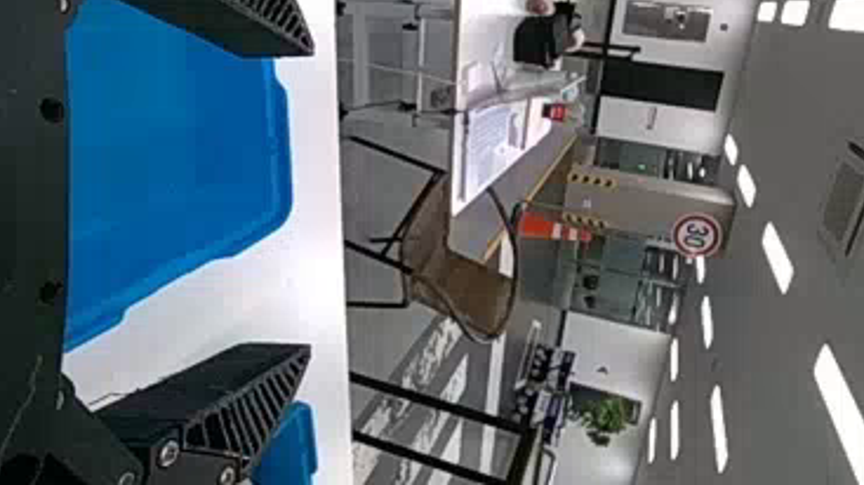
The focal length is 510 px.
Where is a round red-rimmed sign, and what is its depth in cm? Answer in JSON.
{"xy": [695, 231], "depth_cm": 484.3}
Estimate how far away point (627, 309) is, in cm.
995.3
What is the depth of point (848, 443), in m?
3.103
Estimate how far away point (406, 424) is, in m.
3.307
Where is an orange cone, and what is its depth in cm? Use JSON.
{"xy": [540, 229], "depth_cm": 513.0}
